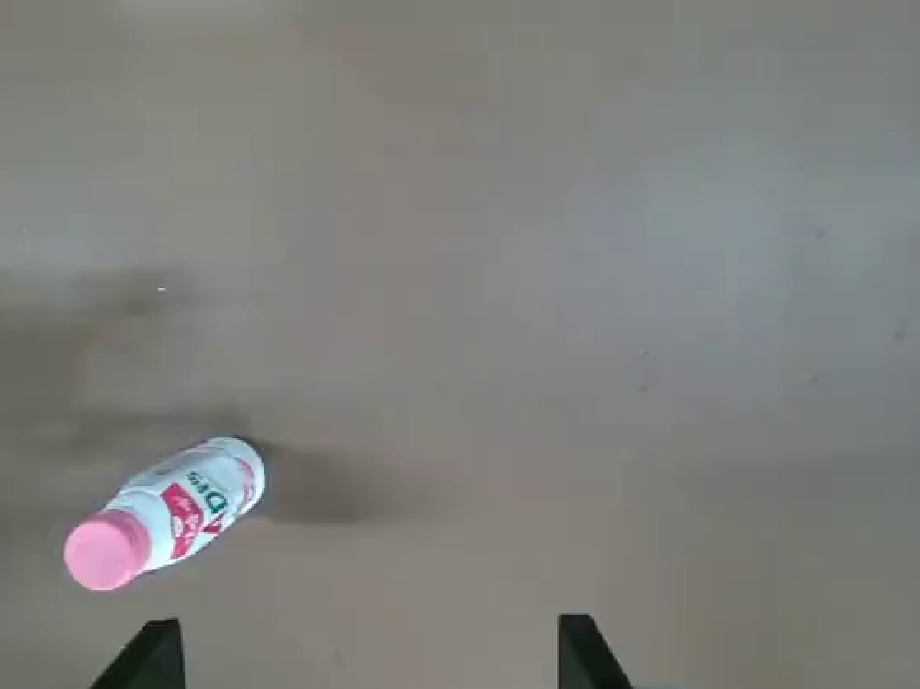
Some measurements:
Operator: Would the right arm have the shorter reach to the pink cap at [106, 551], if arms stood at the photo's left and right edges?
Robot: no
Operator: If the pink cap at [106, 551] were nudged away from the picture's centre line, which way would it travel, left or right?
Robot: left
